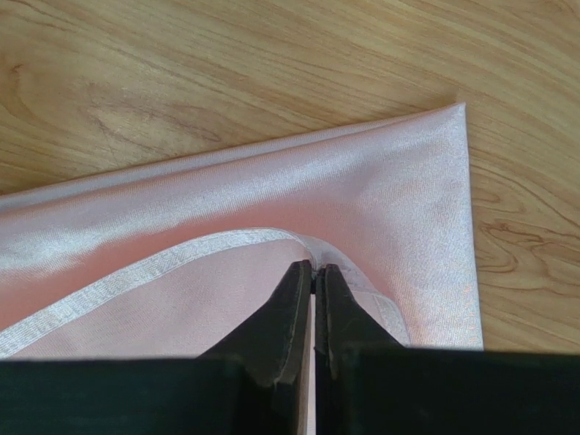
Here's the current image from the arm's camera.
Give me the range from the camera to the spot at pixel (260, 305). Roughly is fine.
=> 0.19 meters
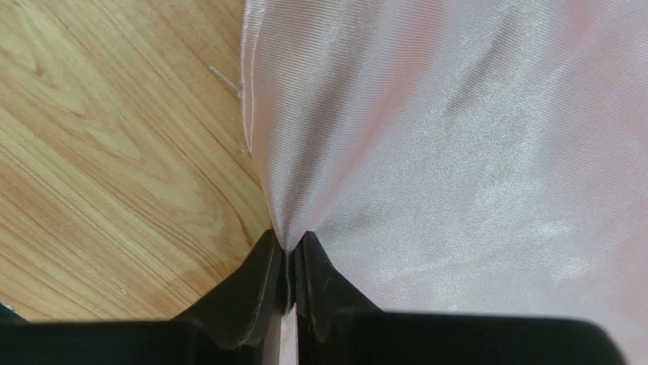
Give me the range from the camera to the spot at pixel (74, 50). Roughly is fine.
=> 0.12 meters
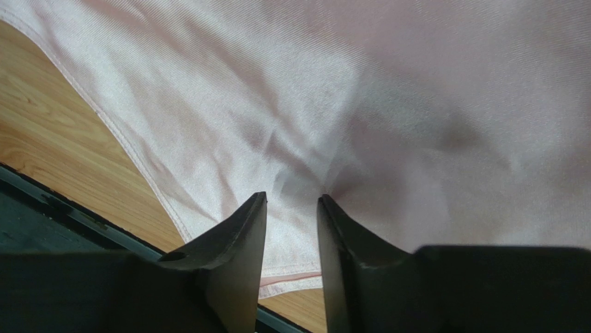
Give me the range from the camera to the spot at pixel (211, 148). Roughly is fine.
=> 0.16 meters
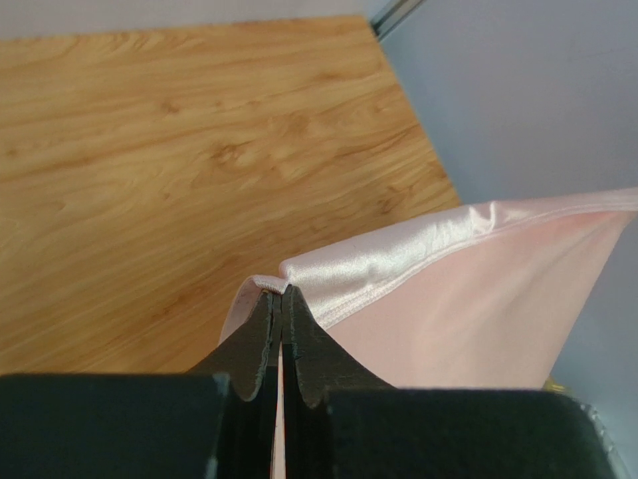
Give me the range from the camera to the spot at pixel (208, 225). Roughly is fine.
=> 0.40 meters
